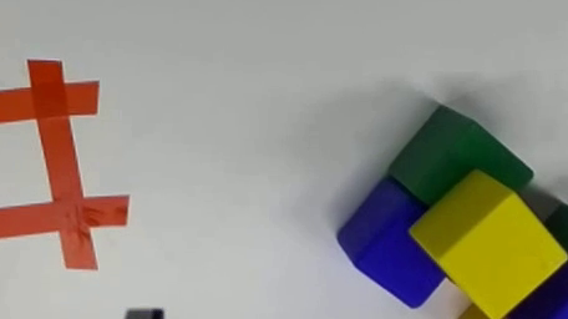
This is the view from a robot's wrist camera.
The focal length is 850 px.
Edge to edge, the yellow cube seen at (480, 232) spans 2.5 in.
